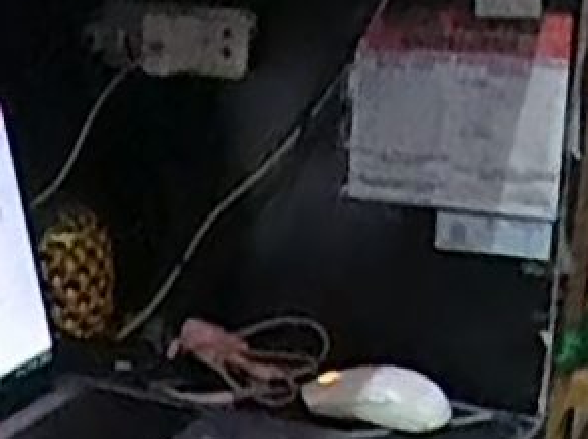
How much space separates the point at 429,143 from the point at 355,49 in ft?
0.40

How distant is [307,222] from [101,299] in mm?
196

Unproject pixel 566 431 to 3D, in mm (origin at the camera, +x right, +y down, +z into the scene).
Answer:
(418, 328, 2058)

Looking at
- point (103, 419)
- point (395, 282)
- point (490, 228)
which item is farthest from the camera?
point (395, 282)

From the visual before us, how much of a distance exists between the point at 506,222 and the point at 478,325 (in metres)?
0.16

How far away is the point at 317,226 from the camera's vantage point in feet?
3.84

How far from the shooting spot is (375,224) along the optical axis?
1.13 m

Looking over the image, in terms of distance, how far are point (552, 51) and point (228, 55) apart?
11.18 inches

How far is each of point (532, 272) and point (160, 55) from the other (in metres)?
0.37

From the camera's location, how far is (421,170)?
3.590ft

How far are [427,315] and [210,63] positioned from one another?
0.30 m

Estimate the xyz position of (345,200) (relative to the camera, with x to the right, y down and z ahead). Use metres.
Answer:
(0.043, -0.016, 1.115)

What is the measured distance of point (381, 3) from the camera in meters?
1.10

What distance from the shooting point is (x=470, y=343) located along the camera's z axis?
1.23m

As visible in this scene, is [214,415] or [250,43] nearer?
[214,415]

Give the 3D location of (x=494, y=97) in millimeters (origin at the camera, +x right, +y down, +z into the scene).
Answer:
(159, -97, 1070)

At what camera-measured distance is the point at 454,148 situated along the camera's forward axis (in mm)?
1075

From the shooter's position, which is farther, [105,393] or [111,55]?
[111,55]

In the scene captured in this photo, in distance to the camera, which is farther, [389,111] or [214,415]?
[389,111]

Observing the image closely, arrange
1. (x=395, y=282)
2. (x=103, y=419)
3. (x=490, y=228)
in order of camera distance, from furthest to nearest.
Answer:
(x=395, y=282) → (x=490, y=228) → (x=103, y=419)

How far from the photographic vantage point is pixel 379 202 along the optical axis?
110.0 cm

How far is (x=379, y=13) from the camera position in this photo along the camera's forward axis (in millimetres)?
1114

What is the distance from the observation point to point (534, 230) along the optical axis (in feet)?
3.45
